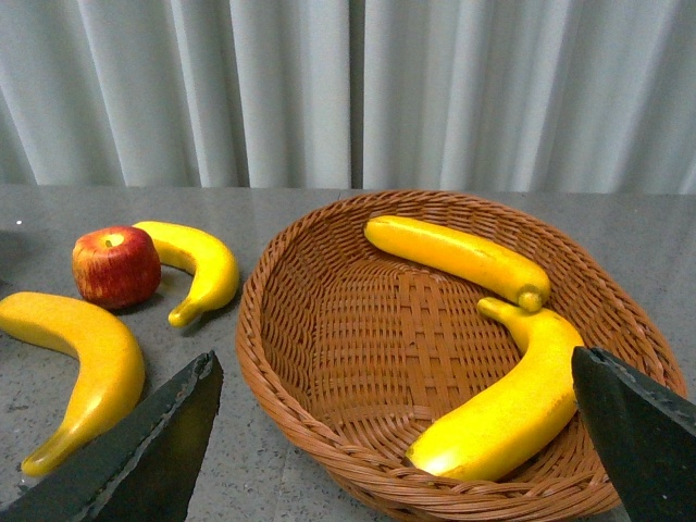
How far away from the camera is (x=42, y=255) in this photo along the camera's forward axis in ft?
1.553

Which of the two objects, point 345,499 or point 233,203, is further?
point 233,203

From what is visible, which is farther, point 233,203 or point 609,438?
point 233,203

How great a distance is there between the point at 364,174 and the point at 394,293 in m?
0.310

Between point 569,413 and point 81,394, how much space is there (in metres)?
0.281

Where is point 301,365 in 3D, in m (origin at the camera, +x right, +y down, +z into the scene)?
(-0.032, 0.068, 0.296)

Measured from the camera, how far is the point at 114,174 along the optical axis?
0.685 meters

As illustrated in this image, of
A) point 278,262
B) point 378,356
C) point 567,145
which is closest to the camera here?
point 378,356

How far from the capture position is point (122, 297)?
36.7 centimetres

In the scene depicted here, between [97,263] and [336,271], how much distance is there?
202mm

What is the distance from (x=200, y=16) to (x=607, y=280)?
55.5 centimetres

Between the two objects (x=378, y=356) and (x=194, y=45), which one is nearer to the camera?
(x=378, y=356)

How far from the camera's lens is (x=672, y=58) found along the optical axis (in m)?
0.559

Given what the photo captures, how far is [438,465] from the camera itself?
20.3 cm

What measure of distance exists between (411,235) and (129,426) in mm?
348

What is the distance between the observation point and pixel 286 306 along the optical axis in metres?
0.327

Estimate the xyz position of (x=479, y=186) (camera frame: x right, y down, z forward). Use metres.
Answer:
(0.201, -0.123, 0.665)

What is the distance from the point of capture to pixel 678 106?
1.928 ft

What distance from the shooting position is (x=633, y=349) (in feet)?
0.828

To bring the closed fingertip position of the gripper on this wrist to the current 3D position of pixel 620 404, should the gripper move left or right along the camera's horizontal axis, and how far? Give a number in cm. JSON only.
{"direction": "right", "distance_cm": 4.6}

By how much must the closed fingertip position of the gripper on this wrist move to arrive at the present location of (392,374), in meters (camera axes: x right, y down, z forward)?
(0.022, 0.052, 0.197)

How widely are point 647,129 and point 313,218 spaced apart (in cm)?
52.6

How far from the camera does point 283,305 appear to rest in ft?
1.065

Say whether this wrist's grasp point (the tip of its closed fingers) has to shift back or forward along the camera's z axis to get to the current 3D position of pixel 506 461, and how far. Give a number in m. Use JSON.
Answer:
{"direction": "forward", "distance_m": 0.111}

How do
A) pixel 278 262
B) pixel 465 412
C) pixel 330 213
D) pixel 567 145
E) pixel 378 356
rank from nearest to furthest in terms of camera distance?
pixel 465 412 → pixel 378 356 → pixel 278 262 → pixel 330 213 → pixel 567 145

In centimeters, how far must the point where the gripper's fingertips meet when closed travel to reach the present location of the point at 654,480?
5.5

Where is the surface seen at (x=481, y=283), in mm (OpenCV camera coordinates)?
(113, 14, 370)
